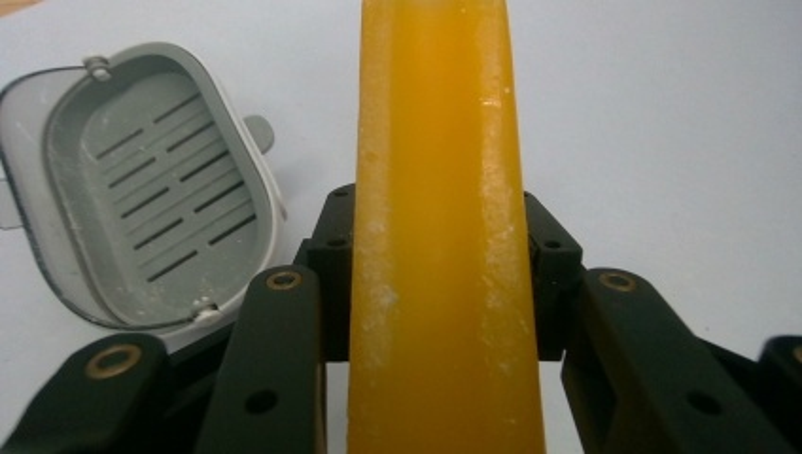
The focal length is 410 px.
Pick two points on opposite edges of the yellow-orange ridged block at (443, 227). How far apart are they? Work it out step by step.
Real span ≈ 3.1 cm
Edges: (356, 227), (524, 227)
Apparent span = 524 - 356 = 168 px
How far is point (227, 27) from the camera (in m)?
0.247
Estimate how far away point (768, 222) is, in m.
0.245
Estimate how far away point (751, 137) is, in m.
0.259
